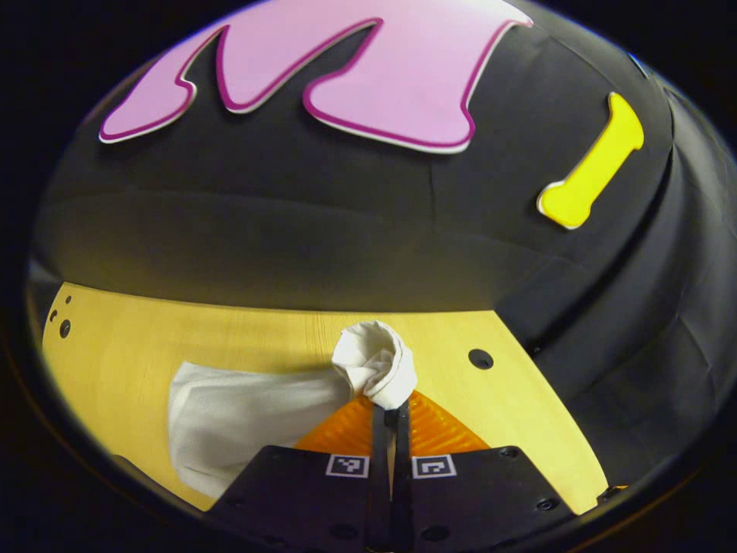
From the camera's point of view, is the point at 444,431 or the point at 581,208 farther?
the point at 581,208

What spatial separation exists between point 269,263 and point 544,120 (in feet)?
1.159

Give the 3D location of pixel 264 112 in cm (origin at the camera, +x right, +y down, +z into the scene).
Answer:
(-8.4, -14.0, 13.4)

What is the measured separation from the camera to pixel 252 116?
0.134 metres

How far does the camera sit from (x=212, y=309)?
13.90 inches

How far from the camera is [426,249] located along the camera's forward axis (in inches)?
11.35

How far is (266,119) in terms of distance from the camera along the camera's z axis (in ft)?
0.458

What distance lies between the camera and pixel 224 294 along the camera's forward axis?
31.4 centimetres

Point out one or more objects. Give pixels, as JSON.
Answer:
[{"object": "white trousers", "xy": [242, 414]}, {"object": "wooden table", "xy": [127, 345]}]

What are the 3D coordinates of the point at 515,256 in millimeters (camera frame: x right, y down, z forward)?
(221, -36, 321)

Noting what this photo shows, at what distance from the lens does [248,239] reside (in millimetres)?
238

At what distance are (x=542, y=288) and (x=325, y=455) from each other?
1.713 feet

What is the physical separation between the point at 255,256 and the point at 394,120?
0.214 metres

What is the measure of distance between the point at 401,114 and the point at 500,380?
48.6 centimetres

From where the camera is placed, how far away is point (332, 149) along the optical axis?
0.174 meters

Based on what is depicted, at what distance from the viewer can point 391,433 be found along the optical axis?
0.088m

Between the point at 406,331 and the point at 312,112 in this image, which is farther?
the point at 406,331
